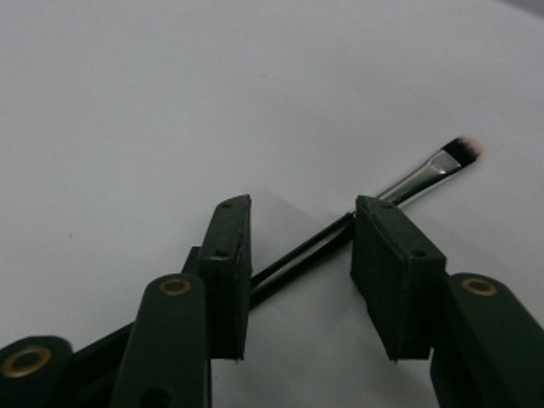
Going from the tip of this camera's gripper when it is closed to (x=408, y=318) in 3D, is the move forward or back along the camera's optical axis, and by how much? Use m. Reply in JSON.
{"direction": "back", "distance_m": 0.044}

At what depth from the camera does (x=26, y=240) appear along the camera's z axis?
0.113m

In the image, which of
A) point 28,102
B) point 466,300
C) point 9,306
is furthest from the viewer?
point 28,102

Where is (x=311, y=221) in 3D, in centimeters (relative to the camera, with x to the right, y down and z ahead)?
(1.2, 0.6, 11.5)

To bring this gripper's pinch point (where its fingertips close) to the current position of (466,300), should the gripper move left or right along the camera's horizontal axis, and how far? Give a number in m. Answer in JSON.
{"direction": "right", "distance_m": 0.024}

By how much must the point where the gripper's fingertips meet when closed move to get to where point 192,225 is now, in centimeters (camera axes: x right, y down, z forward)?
(-3.3, 0.0, 0.2)

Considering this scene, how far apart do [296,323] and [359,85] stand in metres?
0.087

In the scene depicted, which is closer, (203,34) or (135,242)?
(135,242)

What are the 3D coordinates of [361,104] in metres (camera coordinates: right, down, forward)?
(0.032, -0.035, 0.132)

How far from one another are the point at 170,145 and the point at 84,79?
0.046 meters

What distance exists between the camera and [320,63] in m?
0.139

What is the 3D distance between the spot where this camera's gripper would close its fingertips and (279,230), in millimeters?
7

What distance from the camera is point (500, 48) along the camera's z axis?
0.141 meters

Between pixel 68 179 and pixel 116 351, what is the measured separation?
3.07 inches

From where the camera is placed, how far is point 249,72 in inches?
5.42

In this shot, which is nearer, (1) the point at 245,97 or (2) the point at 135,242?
(2) the point at 135,242

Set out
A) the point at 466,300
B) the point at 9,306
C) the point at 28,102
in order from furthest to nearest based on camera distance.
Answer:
the point at 28,102 → the point at 9,306 → the point at 466,300

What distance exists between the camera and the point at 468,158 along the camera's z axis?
123 millimetres

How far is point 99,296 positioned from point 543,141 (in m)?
0.152

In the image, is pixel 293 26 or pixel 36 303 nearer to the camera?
pixel 36 303

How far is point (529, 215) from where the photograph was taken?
11.5 cm

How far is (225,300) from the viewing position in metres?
0.070

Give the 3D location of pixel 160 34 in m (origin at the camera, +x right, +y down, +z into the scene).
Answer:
(-0.044, -0.067, 0.145)

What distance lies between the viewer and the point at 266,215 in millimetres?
116

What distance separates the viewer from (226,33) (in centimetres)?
14.5

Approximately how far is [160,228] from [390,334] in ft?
0.240

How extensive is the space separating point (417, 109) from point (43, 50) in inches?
5.65
